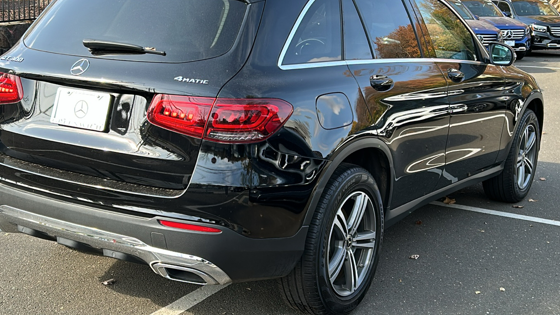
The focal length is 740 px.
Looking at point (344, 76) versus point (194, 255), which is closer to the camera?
point (194, 255)

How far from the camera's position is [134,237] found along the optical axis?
3.31 metres

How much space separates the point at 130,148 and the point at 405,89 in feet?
5.73

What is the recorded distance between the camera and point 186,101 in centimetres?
324

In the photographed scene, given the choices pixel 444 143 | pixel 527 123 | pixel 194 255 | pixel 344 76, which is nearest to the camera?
pixel 194 255

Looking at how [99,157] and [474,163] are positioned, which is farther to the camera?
[474,163]

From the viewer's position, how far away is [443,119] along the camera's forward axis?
4710 mm

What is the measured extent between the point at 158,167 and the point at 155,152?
2.7 inches

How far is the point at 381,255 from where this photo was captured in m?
4.84

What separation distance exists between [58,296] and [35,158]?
2.79ft

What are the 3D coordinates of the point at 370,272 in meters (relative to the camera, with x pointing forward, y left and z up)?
(4.07, -0.50, -0.63)

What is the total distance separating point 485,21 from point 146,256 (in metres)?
16.6

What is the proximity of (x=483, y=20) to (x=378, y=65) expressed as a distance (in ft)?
50.5

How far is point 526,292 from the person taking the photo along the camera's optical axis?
4319 millimetres

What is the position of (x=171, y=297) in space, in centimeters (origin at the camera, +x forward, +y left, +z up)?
(408, 60, -77)

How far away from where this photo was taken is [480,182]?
6002 millimetres

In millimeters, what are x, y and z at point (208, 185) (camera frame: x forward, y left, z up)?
(3219, 313, -121)

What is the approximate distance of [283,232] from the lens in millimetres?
3407

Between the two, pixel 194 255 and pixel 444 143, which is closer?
pixel 194 255

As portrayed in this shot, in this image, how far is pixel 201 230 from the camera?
10.6ft

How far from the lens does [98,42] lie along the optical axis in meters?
3.54

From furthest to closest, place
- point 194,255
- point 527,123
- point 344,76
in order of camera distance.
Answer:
point 527,123 → point 344,76 → point 194,255

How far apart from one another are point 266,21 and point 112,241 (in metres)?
1.25
